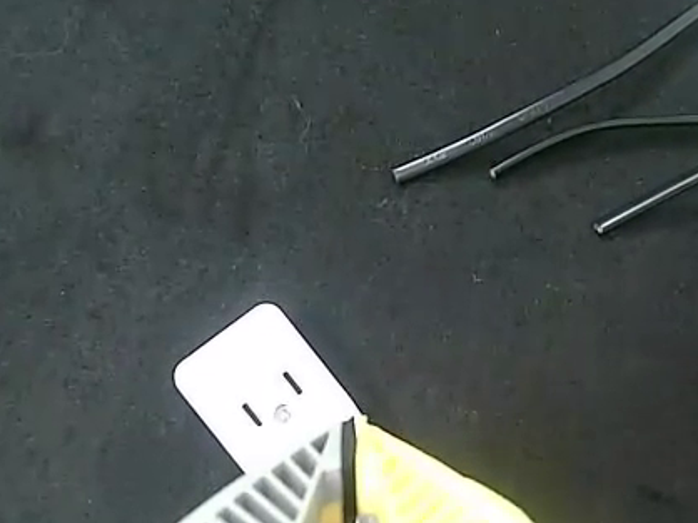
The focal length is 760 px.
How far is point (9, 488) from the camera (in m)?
0.180
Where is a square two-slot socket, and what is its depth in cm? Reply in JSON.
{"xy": [251, 373], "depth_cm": 19.3}
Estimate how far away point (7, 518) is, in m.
0.178
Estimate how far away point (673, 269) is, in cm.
22.1
